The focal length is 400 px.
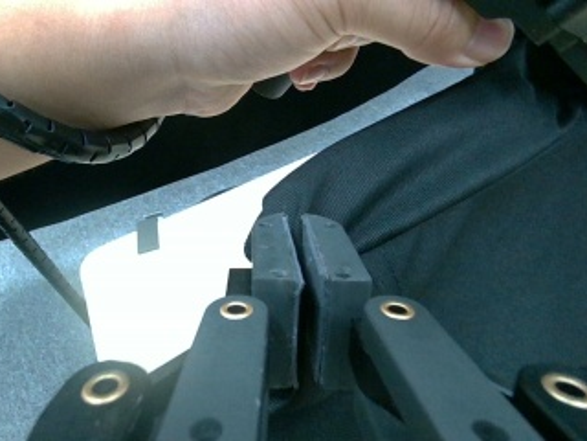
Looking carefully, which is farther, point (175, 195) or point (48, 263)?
point (175, 195)

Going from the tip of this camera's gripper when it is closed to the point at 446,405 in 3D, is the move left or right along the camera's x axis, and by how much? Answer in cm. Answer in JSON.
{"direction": "right", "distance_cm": 2.0}

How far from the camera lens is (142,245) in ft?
1.18

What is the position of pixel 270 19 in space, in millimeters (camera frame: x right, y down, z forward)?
(-7, -61, 120)

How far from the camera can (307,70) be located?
173 millimetres

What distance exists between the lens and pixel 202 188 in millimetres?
1428

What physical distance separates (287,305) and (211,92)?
0.09m

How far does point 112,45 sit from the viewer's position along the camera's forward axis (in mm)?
124

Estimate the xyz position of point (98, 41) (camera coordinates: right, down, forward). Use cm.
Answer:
(-6.3, -5.8, 12.3)

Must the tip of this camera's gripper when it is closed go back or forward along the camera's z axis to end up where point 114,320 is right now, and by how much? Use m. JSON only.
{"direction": "forward", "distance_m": 0.189}

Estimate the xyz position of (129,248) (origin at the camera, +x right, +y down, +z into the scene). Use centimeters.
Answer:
(-15.3, 2.6, 35.9)

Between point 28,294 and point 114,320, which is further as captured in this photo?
point 28,294

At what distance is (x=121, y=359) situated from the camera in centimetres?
27.7

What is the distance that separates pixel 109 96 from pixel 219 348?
0.11 meters

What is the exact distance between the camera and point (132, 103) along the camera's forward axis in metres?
0.14

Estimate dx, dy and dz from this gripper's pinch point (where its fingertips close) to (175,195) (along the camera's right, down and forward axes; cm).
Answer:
(-43.0, -9.7, 130.3)

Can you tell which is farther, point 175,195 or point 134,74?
point 175,195

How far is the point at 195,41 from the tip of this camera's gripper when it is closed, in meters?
0.07

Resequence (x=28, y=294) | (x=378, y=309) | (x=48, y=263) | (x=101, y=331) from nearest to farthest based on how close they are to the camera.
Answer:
(x=378, y=309), (x=101, y=331), (x=48, y=263), (x=28, y=294)

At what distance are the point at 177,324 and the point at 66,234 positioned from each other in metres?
1.24

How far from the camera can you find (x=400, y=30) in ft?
0.41

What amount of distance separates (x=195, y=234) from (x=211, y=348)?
31.6 cm

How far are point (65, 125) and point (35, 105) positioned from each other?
0.036ft

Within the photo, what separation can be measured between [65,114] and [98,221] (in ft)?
4.44

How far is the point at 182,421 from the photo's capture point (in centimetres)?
4.6

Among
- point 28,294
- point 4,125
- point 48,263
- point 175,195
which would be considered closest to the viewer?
point 4,125

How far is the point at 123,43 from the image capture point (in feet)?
0.41
